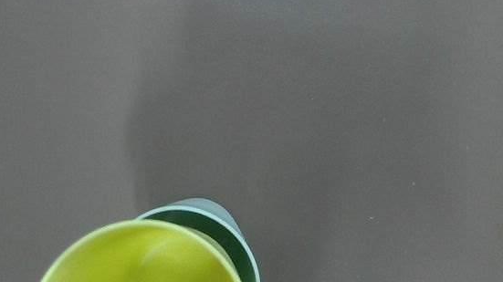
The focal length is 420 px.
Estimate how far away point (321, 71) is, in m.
0.292
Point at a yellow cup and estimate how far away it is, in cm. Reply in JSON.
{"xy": [134, 265], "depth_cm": 20.7}
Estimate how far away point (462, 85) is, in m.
0.285
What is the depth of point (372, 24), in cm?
29.2
